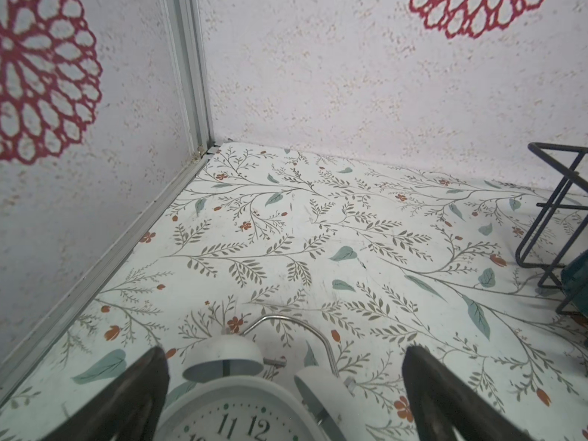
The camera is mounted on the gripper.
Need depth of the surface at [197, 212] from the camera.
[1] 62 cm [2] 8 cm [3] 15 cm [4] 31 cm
4
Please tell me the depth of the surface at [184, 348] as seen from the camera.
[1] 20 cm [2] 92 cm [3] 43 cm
1
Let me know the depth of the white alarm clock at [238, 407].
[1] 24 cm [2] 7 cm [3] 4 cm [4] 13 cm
4
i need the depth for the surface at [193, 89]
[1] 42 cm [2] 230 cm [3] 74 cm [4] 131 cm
1
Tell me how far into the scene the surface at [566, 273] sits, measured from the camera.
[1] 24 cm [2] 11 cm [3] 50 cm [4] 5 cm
1
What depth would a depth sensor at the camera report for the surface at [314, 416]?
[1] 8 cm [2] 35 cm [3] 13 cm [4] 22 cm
3
